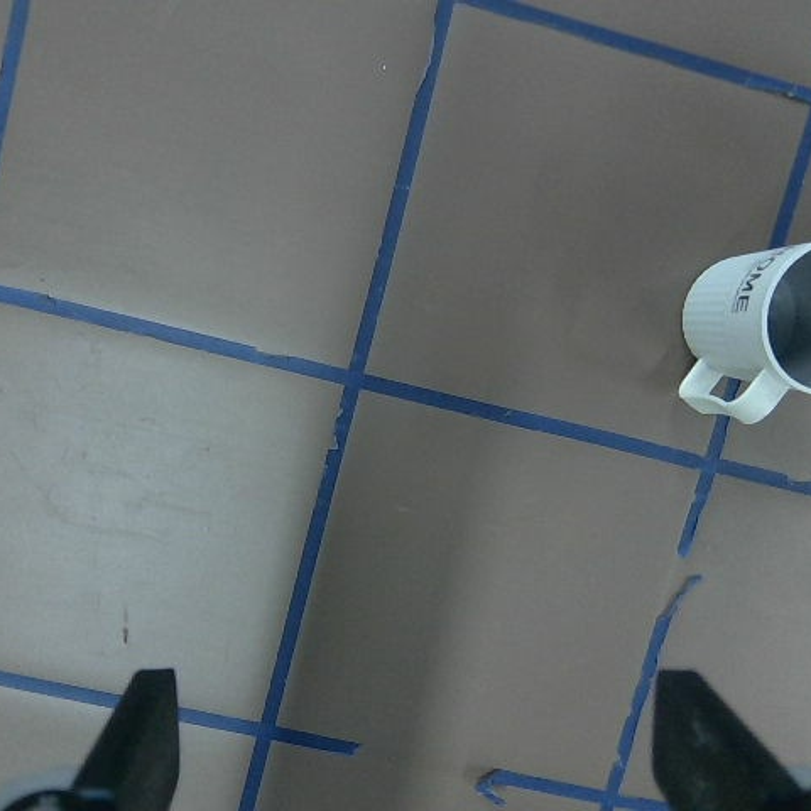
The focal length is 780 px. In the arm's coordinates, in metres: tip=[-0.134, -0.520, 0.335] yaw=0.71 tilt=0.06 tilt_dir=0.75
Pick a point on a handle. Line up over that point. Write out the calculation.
Handle: at (767, 389)
Where the gripper would land: (337, 444)
Error right in the image: about 0.227 m
Error up in the image: about 0.038 m
Image right, in the arm's axes = (cos(yaw), sin(yaw)) = (cos(0.71), sin(0.71)) = (0.758, 0.652)
Image up, in the arm's axes = (-sin(yaw), cos(yaw)) = (-0.652, 0.758)
Move = error right * image right + error up * image up = 0.227 * (0.758, 0.652) + 0.038 * (-0.652, 0.758) = (0.147, 0.177) m
Target = tip + move = (-0.134, -0.520) + (0.147, 0.177) = (0.013, -0.343) m
Distance to move = sqrt(0.147^2 + 0.177^2) = 0.230 m
Already lined up (within 0.02 m)? 0.230 >= 0.02, so no
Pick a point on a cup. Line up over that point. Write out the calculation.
Cup: at (781, 320)
Where the gripper would land: (337, 444)
Error right in the image: about 0.285 m
Error up in the image: about 0.075 m
Image right, in the arm's axes = (cos(yaw), sin(yaw)) = (cos(0.71), sin(0.71)) = (0.758, 0.652)
Image up, in the arm's axes = (-sin(yaw), cos(yaw)) = (-0.652, 0.758)
Move = error right * image right + error up * image up = 0.285 * (0.758, 0.652) + 0.075 * (-0.652, 0.758) = (0.167, 0.243) m
Target = tip + move = (-0.134, -0.520) + (0.167, 0.243) = (0.033, -0.277) m
Distance to move = sqrt(0.167^2 + 0.243^2) = 0.295 m
Already lined up (within 0.02 m)? 0.295 >= 0.02, so no
